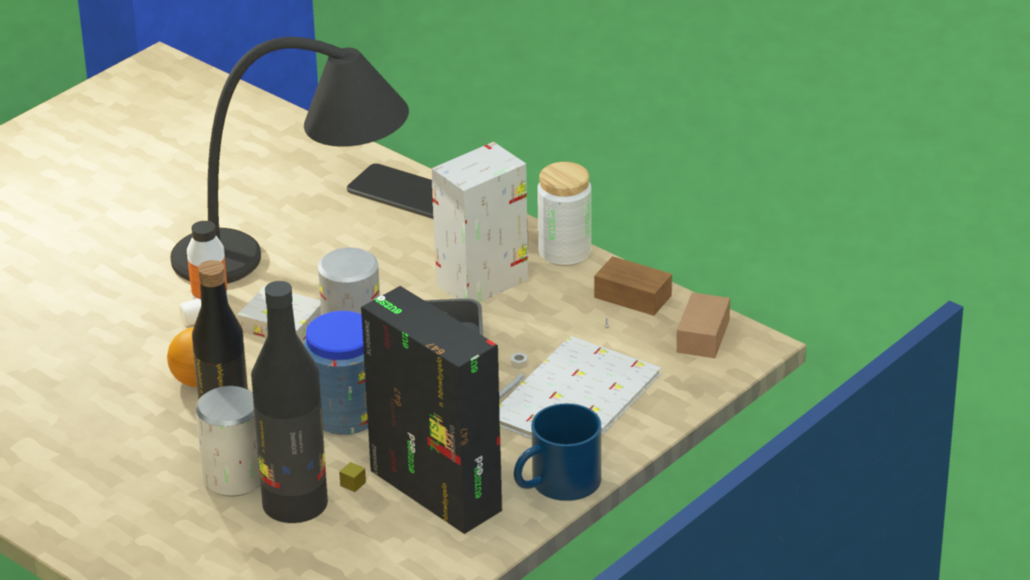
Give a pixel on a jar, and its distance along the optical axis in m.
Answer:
[340, 370], 3.329 m

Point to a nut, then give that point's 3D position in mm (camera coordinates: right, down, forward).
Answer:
(519, 361), at (5, 87, 3488)

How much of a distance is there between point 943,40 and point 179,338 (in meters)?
2.66

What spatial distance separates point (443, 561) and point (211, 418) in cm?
31.2

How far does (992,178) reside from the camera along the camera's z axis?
5.30 metres

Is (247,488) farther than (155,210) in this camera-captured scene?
No

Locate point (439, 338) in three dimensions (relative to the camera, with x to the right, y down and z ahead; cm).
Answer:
(-8.3, 5.4, 314.3)

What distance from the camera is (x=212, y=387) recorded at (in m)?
3.34

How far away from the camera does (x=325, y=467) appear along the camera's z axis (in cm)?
325.9

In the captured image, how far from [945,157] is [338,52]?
2128mm

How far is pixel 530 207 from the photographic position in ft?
17.20

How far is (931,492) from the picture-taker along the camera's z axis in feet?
11.33

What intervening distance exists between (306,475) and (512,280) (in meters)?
0.52

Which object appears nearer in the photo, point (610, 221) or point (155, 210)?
point (155, 210)

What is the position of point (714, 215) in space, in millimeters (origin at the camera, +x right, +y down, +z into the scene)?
(365, -136, 5211)

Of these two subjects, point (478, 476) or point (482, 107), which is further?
point (482, 107)

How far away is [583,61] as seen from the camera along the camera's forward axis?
567.1cm

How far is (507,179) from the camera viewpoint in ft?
11.61

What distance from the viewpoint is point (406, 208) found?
3.78 m
